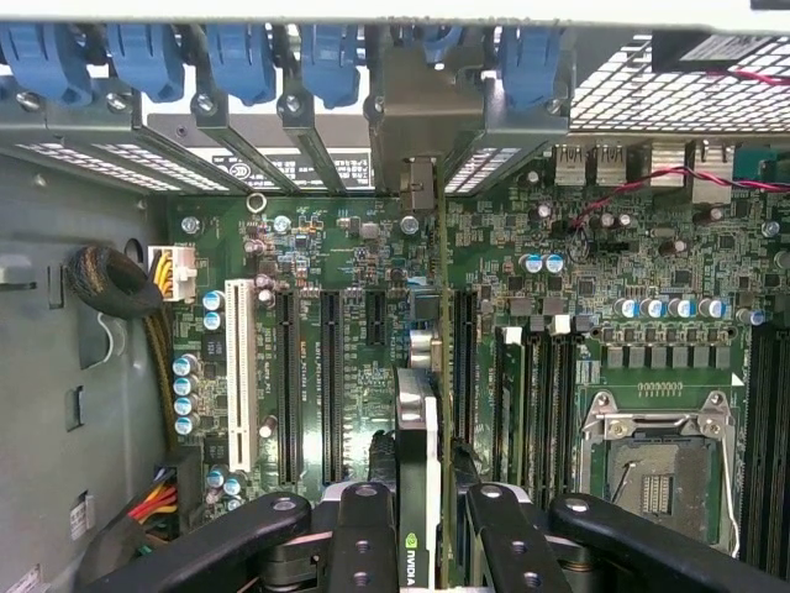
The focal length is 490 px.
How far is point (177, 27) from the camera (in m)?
0.102
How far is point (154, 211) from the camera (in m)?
0.221
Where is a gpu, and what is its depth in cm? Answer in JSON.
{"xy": [419, 431], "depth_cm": 13.3}
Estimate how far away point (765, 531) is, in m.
0.237
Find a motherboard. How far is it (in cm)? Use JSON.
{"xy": [332, 246], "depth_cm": 22.4}
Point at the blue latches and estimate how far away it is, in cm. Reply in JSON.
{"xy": [233, 57], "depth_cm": 9.8}
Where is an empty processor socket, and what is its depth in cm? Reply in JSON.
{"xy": [654, 457], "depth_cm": 23.2}
